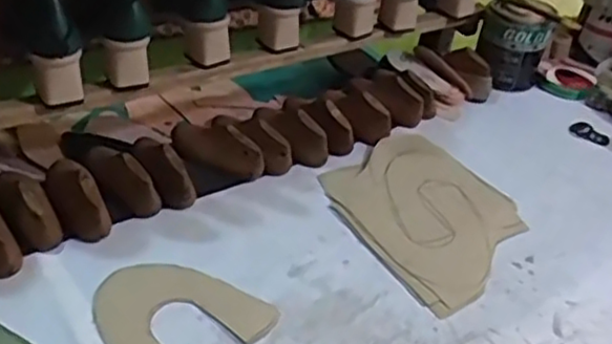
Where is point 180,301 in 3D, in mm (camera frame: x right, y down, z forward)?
(-131, 135, 733)

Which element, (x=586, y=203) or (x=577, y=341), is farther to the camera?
(x=586, y=203)

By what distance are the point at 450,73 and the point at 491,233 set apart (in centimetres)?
34.2

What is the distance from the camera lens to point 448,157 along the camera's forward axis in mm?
984

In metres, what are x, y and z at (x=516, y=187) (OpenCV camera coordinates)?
(0.286, 0.021, 0.947)

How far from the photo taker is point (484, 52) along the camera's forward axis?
1.133 meters

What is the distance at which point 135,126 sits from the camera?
3.951ft

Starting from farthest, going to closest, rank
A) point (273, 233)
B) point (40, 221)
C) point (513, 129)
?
point (513, 129) > point (273, 233) > point (40, 221)

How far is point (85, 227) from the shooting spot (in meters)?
0.783

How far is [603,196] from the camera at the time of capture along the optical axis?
956mm

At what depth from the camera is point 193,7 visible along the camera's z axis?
911mm

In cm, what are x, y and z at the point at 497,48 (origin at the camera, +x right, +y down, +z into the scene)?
(31.4, -20.3, 115.1)

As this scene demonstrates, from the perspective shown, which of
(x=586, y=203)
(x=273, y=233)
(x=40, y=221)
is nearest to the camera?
(x=40, y=221)

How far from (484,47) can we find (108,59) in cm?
63.0

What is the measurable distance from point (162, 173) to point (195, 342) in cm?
22.8

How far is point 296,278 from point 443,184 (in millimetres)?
267

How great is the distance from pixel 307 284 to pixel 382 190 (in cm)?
19.4

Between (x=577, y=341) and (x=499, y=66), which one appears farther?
(x=499, y=66)

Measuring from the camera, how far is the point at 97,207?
778 millimetres

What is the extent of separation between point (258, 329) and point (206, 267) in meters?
0.099

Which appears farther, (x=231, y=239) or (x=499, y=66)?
(x=499, y=66)

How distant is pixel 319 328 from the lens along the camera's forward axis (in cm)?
72.6

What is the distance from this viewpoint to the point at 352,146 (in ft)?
3.170
